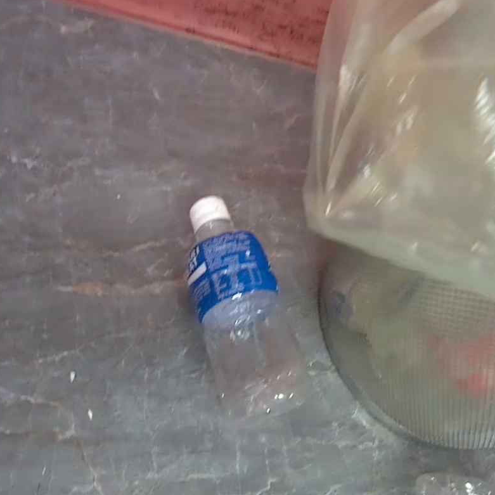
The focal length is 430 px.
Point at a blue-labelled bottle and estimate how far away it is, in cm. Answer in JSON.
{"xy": [258, 365], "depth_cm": 33.7}
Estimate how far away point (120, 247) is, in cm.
35.0
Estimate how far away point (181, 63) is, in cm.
45.3
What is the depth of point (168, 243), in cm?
36.3
